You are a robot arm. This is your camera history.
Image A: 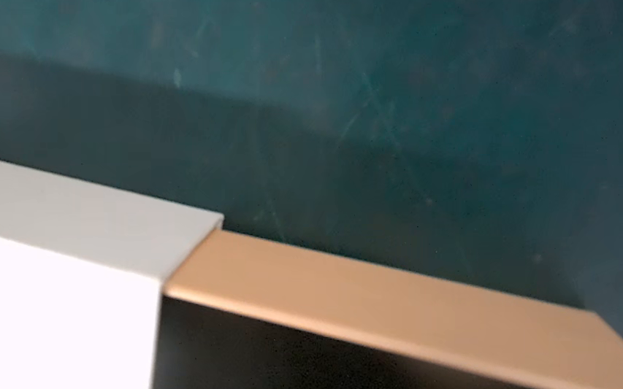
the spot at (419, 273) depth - 4.3 inches
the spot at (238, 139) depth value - 4.2 inches
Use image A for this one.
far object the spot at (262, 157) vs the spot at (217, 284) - The spot at (262, 157)
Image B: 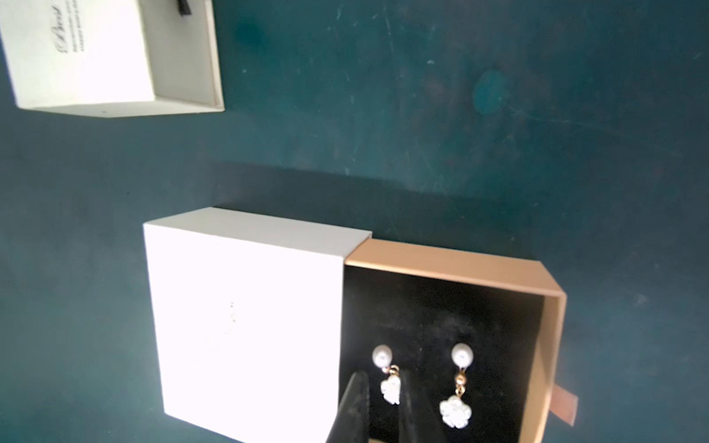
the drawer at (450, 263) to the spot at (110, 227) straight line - 8.3 inches
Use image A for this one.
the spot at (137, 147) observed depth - 4.3 inches
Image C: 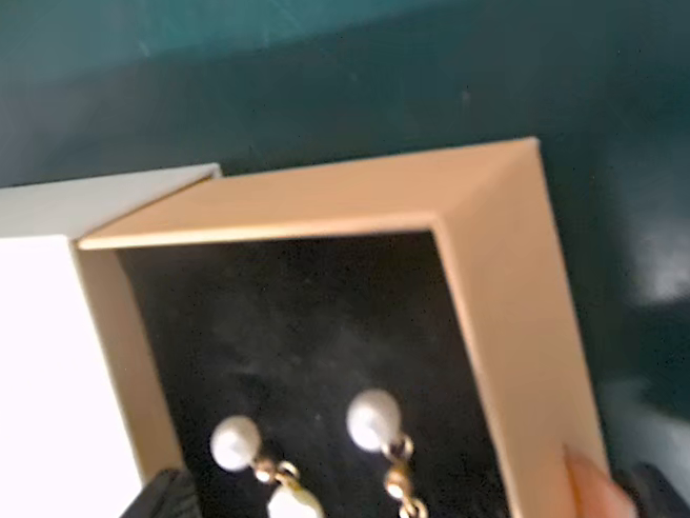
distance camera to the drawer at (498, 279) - 3.7 inches
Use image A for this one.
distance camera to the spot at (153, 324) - 3.0 inches
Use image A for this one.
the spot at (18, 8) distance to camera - 4.1 inches
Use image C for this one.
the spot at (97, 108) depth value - 6.8 inches
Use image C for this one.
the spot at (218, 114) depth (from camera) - 5.8 inches
